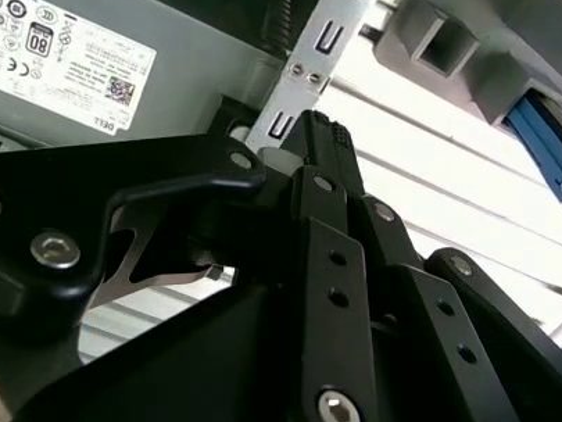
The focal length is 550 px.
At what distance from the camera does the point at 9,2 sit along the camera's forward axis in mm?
194

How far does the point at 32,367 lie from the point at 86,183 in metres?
0.029

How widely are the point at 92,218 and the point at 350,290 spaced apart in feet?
0.136

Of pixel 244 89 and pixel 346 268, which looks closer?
pixel 346 268

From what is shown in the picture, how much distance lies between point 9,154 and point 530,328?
99 millimetres

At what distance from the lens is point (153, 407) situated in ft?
0.212

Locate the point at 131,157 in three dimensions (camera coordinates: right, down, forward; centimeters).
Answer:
(-2.7, -1.0, 9.9)

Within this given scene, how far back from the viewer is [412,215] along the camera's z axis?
0.438 meters

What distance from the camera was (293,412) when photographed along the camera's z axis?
0.209ft

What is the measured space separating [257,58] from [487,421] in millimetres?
160

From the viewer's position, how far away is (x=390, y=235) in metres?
0.119

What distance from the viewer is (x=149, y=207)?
97 millimetres

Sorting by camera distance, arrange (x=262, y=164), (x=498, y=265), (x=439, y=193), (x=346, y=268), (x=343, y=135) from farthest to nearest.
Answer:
(x=498, y=265), (x=439, y=193), (x=343, y=135), (x=262, y=164), (x=346, y=268)

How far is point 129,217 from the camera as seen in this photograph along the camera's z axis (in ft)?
0.308

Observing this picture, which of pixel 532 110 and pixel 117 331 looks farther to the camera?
pixel 117 331

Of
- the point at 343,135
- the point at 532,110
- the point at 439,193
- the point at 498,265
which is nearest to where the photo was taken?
the point at 343,135

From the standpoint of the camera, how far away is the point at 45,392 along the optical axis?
0.062 m

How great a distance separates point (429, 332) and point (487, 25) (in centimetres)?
30.9

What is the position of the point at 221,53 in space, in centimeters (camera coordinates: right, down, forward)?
(-2.2, -5.9, 20.3)

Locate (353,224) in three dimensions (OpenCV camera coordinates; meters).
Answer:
(0.016, 0.003, 0.124)

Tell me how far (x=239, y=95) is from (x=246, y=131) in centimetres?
1.6

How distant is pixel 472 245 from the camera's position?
45.3 centimetres
